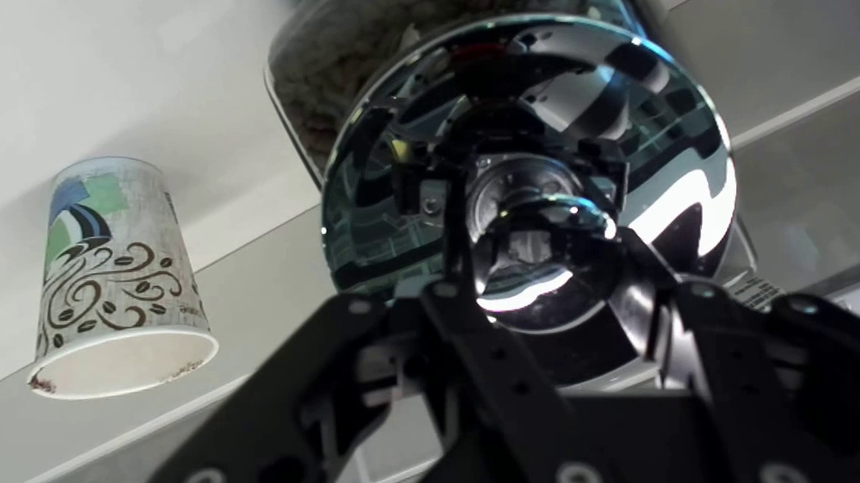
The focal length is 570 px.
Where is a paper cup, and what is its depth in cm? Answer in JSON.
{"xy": [114, 274], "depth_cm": 28.1}
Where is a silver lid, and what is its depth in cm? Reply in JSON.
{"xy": [531, 128], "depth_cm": 17.1}
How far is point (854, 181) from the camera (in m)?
0.335
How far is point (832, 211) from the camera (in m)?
0.334
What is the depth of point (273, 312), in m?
0.435
